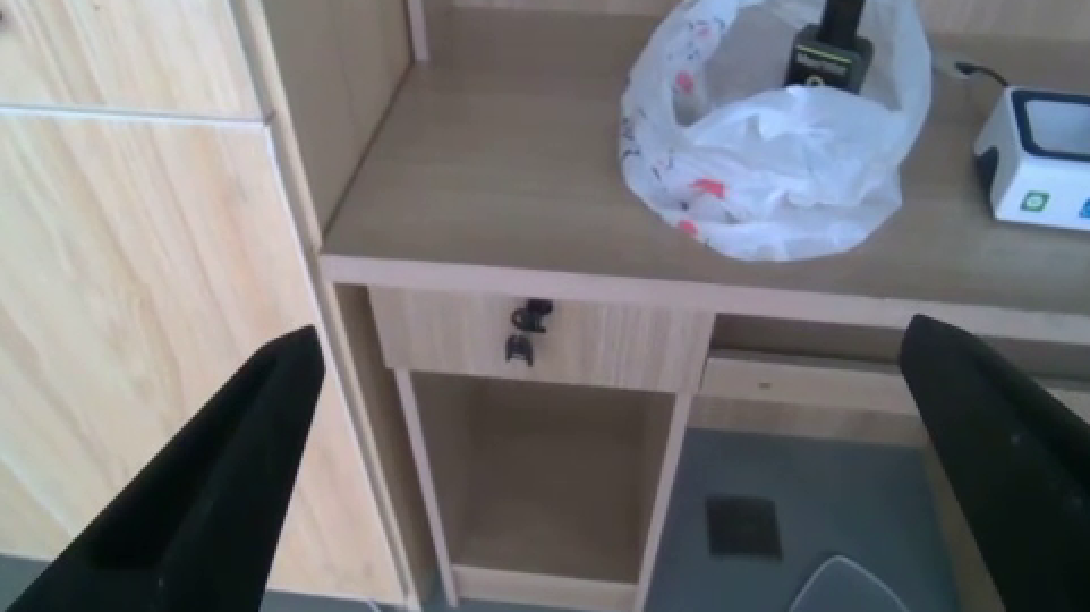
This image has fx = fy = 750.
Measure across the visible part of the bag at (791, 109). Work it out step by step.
Real span ≈ 22.6 cm
Endpoints: (619, 109), (927, 109)
Span in the image = 927 − 619 = 308 px
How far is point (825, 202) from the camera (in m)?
0.514
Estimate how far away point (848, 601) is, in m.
1.023
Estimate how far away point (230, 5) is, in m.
0.412
